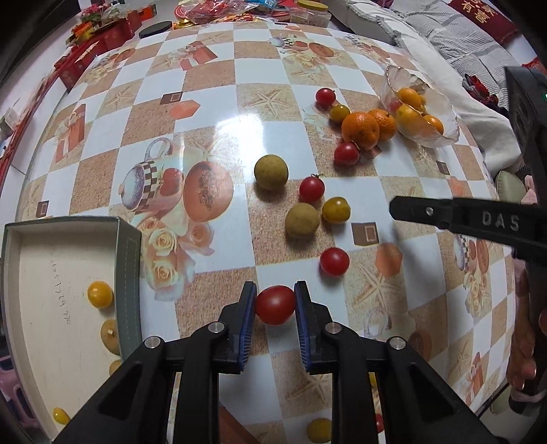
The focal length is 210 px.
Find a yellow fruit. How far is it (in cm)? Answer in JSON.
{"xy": [99, 293], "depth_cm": 10.9}
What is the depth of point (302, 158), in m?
0.177
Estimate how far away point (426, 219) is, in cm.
11.3
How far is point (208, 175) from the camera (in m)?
0.162
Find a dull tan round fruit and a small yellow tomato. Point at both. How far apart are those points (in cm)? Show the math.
Dull tan round fruit: at (303, 219), depth ≈ 14.2 cm
Small yellow tomato: at (338, 113), depth ≈ 17.8 cm
Gap in the image plane ≈ 11.8 cm
Depth gap = 17.8 - 14.2 = 3.6 cm
Total distance = √(gap in the image plane² + depth gap²) = √(11.8² + 3.6²) = 12.3 cm
